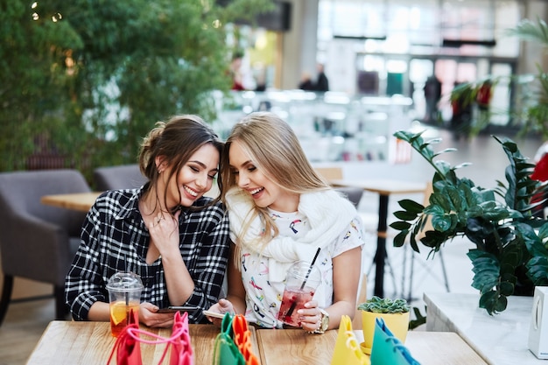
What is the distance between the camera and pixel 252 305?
102 inches

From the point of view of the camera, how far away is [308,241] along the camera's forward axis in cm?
251

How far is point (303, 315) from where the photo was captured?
215 centimetres

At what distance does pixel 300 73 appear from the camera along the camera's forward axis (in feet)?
54.7

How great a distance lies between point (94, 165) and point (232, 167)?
4573 millimetres

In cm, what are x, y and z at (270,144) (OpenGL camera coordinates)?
(-1, 12, -246)

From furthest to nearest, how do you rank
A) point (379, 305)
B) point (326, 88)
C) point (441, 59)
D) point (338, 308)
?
1. point (441, 59)
2. point (326, 88)
3. point (338, 308)
4. point (379, 305)

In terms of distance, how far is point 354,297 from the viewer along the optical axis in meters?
2.56

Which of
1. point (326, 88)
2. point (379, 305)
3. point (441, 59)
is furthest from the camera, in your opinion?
point (441, 59)

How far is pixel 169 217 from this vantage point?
2.49 meters

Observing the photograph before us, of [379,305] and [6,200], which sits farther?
[6,200]

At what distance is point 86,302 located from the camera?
7.95 feet

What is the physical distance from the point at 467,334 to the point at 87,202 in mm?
3151

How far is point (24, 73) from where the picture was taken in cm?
595

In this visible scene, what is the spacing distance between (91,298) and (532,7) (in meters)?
20.1

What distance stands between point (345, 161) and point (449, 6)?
37.3 ft

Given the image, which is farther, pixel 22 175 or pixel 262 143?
pixel 22 175

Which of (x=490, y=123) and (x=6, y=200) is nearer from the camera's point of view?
(x=6, y=200)

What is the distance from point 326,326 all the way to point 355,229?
0.46 meters

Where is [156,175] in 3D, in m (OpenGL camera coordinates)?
(-0.38, 0.02, -2.53)

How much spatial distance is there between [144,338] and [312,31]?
48.2ft

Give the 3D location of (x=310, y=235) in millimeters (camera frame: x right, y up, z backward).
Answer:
(117, -169, -2514)

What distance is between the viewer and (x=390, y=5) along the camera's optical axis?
20.1 meters
